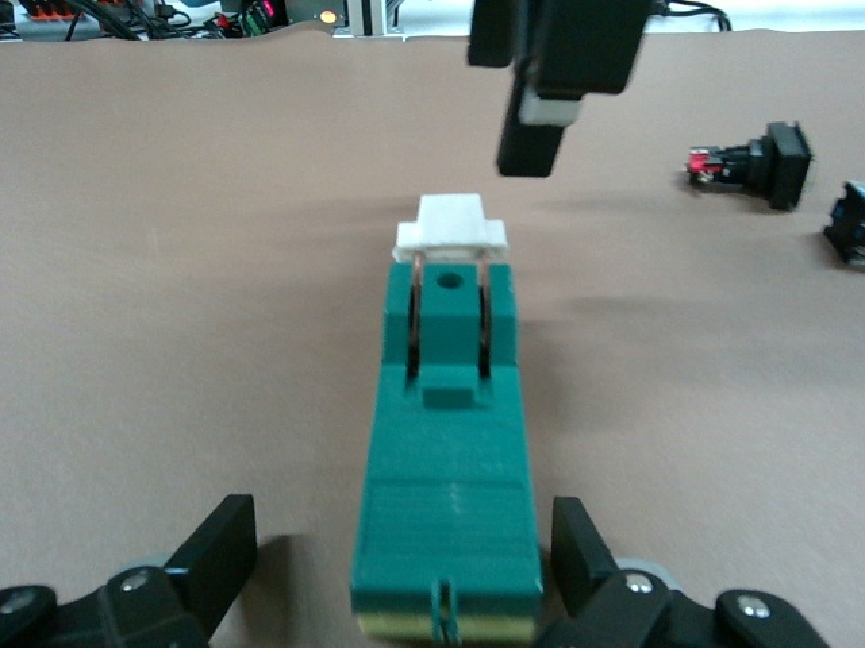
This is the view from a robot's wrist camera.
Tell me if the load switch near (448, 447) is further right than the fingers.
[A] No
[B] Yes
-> [B] Yes
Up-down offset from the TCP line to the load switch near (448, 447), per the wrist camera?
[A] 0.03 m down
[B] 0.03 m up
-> [B] 0.03 m up
